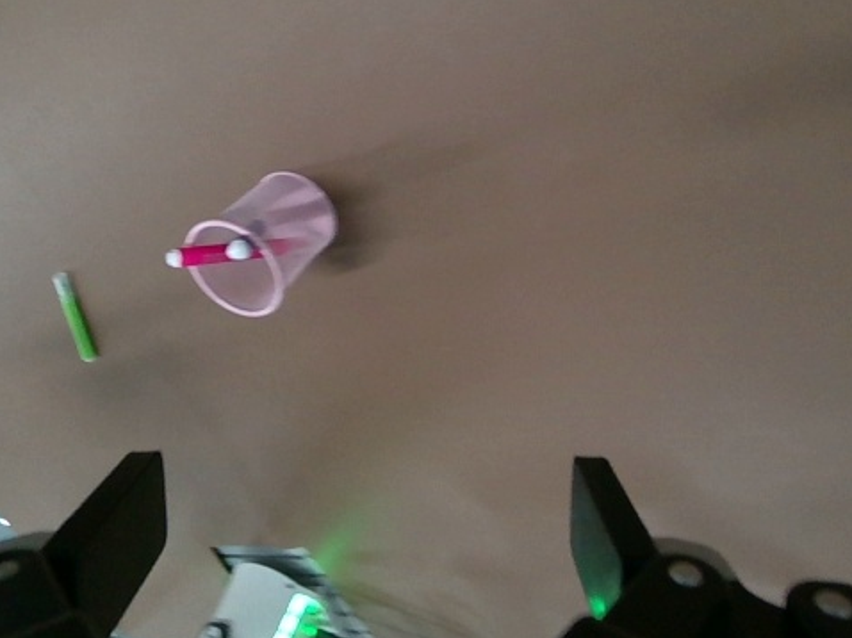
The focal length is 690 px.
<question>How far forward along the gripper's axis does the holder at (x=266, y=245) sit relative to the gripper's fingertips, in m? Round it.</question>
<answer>About 0.37 m.</answer>
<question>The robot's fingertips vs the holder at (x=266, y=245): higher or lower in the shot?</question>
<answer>Lower.</answer>
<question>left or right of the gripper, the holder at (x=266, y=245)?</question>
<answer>Left.</answer>
